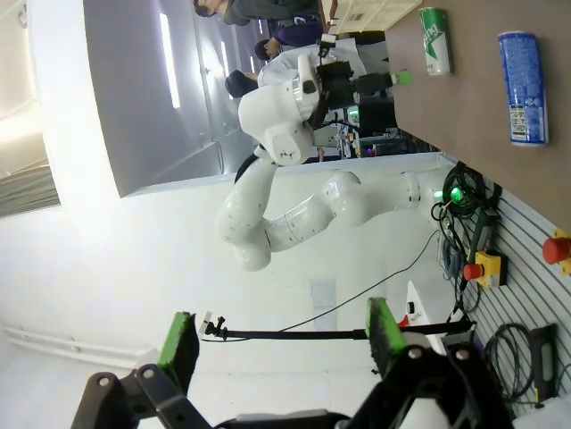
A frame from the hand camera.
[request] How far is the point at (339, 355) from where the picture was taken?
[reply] 8.5 feet
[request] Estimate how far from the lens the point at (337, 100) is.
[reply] 1.9 feet
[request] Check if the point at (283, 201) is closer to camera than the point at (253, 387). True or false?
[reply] True
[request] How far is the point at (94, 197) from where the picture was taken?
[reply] 6.5 feet
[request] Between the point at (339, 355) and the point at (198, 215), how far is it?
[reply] 5.5 feet
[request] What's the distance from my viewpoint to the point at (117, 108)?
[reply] 6.5 feet
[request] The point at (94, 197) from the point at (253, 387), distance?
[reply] 6.7 feet
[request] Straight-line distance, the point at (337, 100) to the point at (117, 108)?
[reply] 6.5 feet
